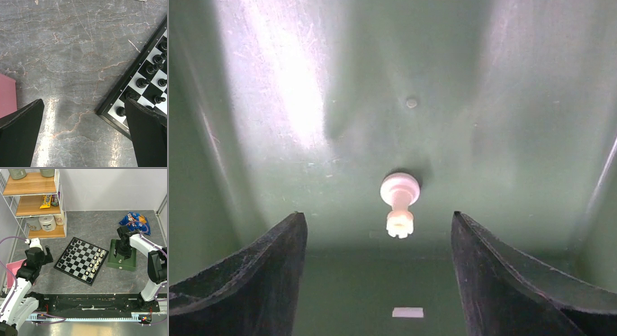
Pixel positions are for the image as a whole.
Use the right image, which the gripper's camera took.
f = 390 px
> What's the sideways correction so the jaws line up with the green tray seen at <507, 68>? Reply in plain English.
Relative to the jaws, the side-to-side position of the green tray seen at <507, 68> is 5 centimetres to the right.
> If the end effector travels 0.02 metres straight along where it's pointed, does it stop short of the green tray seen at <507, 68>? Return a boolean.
true
